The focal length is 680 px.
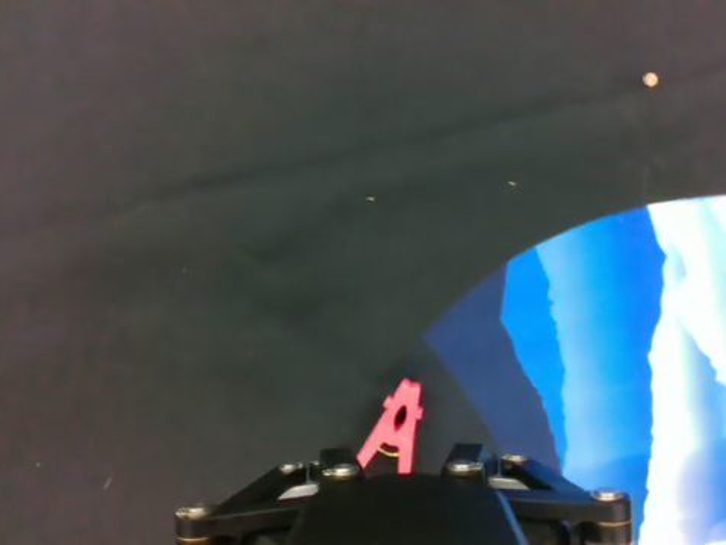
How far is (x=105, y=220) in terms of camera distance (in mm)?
317

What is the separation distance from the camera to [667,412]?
293 millimetres

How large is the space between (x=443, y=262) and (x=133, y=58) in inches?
6.53

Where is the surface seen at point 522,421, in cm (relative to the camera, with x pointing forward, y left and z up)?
(29.9, -7.1, -6.6)

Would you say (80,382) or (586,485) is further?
(80,382)

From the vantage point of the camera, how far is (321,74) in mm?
307

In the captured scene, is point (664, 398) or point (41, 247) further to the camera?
point (41, 247)

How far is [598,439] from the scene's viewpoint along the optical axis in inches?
11.64

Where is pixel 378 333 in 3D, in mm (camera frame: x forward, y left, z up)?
(305, -7, -27)

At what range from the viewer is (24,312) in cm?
32.0

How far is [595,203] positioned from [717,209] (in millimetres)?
53

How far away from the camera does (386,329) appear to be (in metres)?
0.30

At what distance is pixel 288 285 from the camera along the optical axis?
309 mm

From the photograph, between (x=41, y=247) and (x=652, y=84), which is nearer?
(x=652, y=84)

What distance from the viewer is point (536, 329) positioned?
29.8 centimetres

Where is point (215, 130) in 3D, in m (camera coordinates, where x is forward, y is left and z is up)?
(0.312, 0.066, 0.063)

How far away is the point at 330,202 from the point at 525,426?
0.13 meters

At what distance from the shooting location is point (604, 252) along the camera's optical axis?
0.29m

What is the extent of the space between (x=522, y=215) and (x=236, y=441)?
0.16 metres

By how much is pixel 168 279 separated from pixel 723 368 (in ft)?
0.82

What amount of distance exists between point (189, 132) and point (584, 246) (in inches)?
7.20
